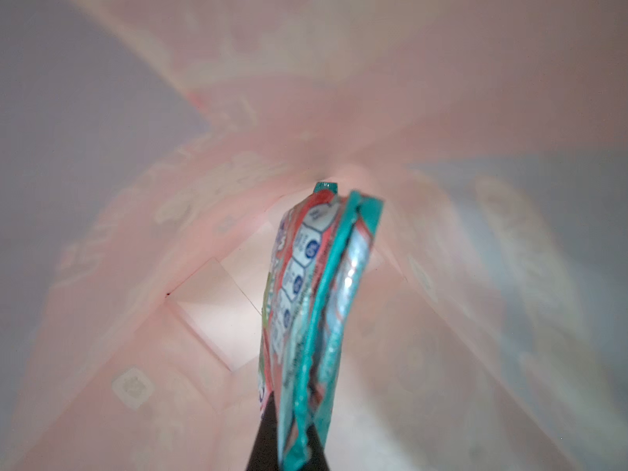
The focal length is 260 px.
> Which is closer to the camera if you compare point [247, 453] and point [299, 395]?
Point [299, 395], by the look of it.
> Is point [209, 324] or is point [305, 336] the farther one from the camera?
The more distant is point [209, 324].
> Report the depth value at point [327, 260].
3.0 in from the camera.
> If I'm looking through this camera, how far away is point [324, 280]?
I'd estimate 2.9 in.
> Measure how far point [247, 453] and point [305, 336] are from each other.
The distance is about 8.8 in.
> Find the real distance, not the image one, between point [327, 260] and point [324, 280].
About 0.2 in, straight-line.
